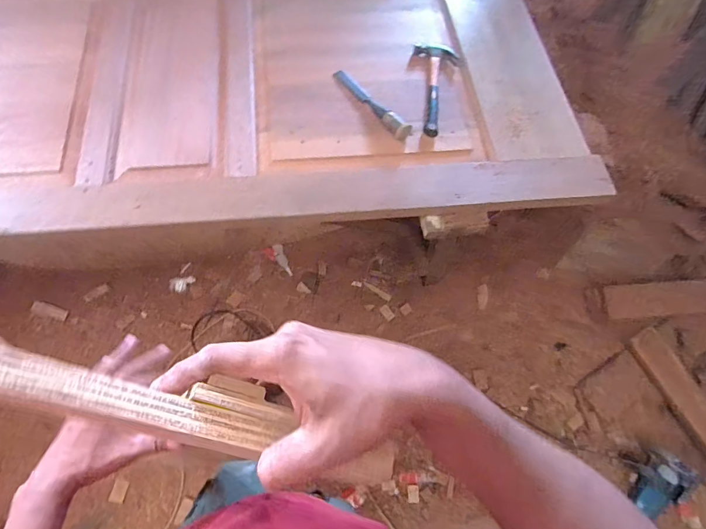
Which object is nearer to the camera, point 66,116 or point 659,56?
point 66,116

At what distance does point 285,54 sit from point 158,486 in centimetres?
137.5

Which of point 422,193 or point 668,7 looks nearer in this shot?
point 422,193

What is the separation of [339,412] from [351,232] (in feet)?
4.91

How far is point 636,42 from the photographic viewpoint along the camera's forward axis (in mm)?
1609

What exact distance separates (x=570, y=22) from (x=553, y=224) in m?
0.79

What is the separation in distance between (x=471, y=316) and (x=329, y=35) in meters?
1.14

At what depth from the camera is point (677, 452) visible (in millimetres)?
1695

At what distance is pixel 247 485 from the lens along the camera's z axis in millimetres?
614

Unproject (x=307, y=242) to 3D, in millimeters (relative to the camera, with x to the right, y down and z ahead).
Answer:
(-190, -91, 1692)

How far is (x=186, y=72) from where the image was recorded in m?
0.99

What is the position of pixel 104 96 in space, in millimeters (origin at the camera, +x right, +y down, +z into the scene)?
(-594, -401, 944)

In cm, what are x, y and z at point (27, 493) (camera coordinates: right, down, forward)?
(-30.8, 21.7, 36.9)

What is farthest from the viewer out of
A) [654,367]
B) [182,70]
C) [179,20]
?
[654,367]

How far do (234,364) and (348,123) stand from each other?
31.99 inches

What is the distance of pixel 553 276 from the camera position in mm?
1708

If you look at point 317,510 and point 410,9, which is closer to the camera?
point 317,510

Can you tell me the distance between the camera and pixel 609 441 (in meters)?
1.57

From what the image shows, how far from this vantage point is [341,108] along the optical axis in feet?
3.19

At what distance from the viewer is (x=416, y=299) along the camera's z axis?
5.545ft

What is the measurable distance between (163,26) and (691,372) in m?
2.21

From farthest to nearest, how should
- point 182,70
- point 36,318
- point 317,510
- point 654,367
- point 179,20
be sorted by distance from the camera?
point 654,367 → point 36,318 → point 179,20 → point 182,70 → point 317,510

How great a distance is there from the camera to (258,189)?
33.86 inches
